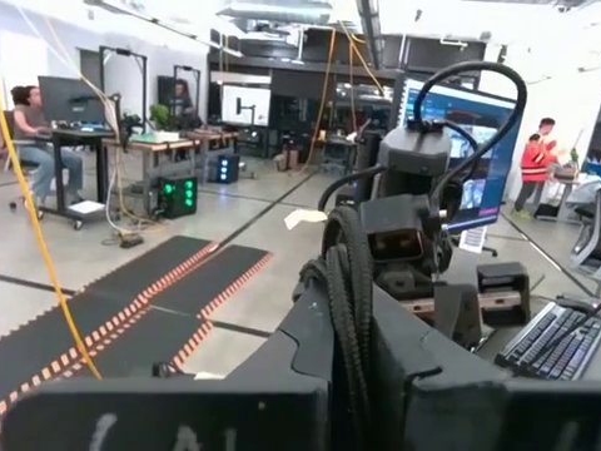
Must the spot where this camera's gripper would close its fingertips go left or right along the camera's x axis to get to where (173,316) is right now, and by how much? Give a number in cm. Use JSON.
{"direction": "left", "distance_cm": 86.8}

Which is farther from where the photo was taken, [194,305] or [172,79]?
[172,79]

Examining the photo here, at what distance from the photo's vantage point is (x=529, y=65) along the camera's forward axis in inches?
219.12

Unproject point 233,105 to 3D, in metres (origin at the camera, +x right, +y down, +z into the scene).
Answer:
(-1.052, -1.873, 6.375)

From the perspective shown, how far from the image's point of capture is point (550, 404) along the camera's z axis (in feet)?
0.11

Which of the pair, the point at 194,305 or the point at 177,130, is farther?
the point at 177,130

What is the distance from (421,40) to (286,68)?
2095 mm

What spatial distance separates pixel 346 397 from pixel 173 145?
16.943ft

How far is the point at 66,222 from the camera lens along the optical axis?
13.873 ft

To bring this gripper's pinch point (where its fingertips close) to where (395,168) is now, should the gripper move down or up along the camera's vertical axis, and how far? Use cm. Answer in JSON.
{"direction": "up", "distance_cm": 6.9}

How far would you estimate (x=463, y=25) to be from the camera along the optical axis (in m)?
5.48

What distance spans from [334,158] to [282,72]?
163.0 cm

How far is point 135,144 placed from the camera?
4476mm

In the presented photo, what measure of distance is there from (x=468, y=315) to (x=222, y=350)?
2.32m

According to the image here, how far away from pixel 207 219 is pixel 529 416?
494.9cm

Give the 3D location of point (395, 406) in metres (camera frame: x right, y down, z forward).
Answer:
(0.015, 0.029, 0.064)

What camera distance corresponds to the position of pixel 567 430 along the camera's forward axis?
35 mm

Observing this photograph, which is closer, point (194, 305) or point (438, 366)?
point (438, 366)

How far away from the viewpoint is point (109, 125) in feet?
14.03

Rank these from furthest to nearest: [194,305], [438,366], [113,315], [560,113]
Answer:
[560,113] > [194,305] > [113,315] > [438,366]

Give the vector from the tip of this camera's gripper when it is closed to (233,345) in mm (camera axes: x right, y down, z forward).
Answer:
(-423, 715, 2375)

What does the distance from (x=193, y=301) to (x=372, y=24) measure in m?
4.14

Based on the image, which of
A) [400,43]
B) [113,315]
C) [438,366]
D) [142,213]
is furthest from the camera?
[400,43]

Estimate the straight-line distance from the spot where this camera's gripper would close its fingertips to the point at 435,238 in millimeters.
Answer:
220

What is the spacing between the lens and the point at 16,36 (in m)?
4.88

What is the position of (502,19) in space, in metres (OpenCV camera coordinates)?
(2.557, -2.605, 5.106)

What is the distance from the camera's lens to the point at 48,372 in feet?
6.72
